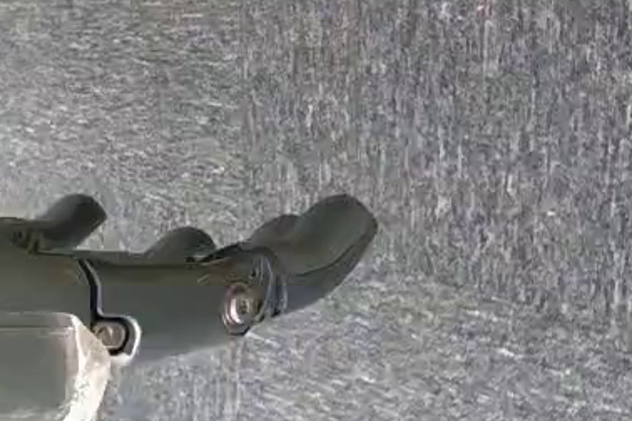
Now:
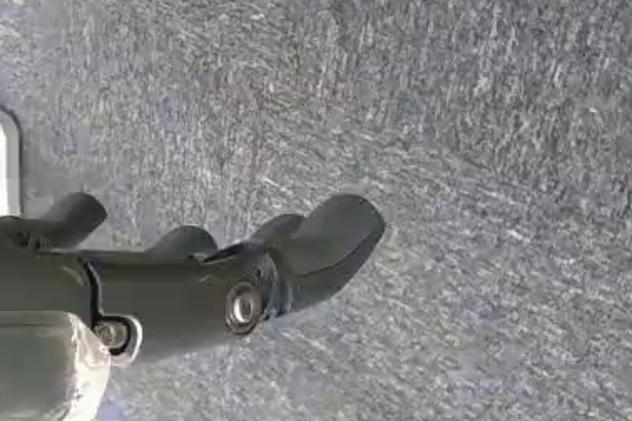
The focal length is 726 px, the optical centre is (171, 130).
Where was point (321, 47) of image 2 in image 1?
[283, 191]
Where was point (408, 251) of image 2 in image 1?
[404, 387]
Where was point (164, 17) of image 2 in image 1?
[129, 183]
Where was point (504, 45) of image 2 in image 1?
[454, 164]
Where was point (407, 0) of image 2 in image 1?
[356, 134]
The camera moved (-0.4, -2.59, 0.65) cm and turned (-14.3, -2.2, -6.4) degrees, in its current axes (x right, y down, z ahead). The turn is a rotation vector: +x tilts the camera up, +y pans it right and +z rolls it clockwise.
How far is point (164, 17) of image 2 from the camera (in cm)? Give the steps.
Same point in image 1: (129, 183)
Lens distortion: small
With the camera's turn undone = (129, 183) rotated by (14.3, 2.2, 6.4) degrees = (161, -3)
Shift in y = -3 - 17 = -20 px
Pixels from centre = -3 - 130 = -133 px
Depth = (focal length * move down - pixels from centre * move ahead) / shift = (726 * (-2.59) - (-133) * 0.65) / (-20) = (-1880.34 - (-86.45)) / (-20) = -1793.89 / (-20) = 89.7 cm
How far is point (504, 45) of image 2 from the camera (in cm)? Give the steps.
Same point in image 1: (454, 164)
Lens distortion: small
With the camera's turn undone = (454, 164) rotated by (14.3, 2.2, 6.4) degrees = (496, 15)
Shift in y = 15 - 45 = -30 px
Pixels from centre = 15 - 130 = -115 px
Depth = (focal length * move down - pixels from centre * move ahead) / shift = (726 * (-2.59) - (-115) * 0.65) / (-30) = (-1880.34 - (-74.75)) / (-30) = -1805.59 / (-30) = 60.2 cm
